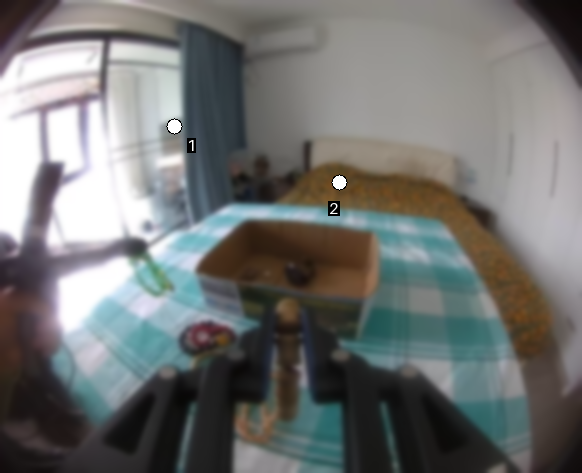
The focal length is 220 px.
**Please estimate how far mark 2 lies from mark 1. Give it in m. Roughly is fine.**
2.2 m

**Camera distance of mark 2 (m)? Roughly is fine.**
2.1 m

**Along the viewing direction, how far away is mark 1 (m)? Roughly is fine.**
2.3 m

